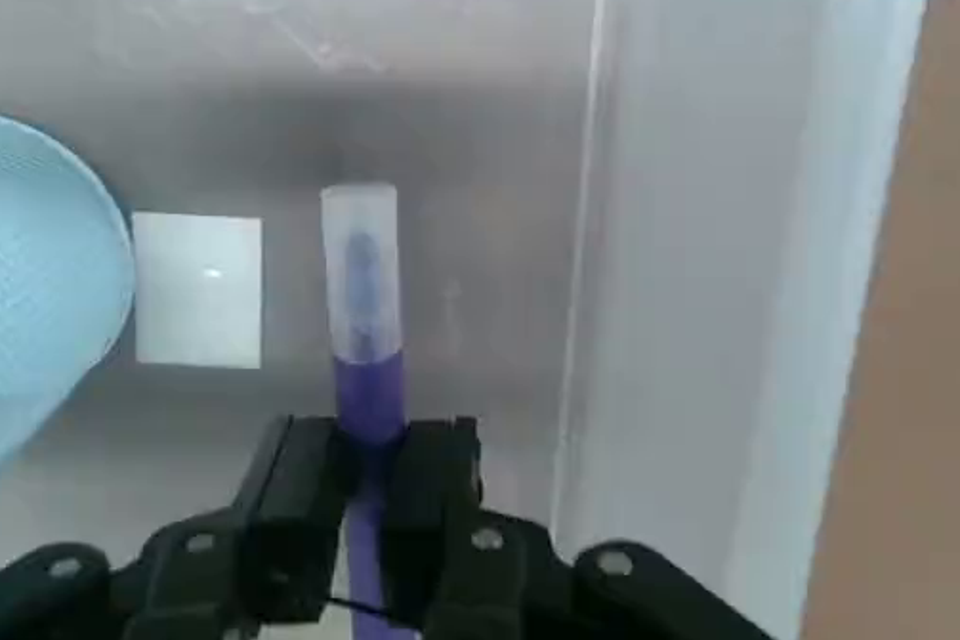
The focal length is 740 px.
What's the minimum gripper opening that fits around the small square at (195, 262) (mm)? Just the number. 34
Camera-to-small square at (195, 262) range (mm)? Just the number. 207
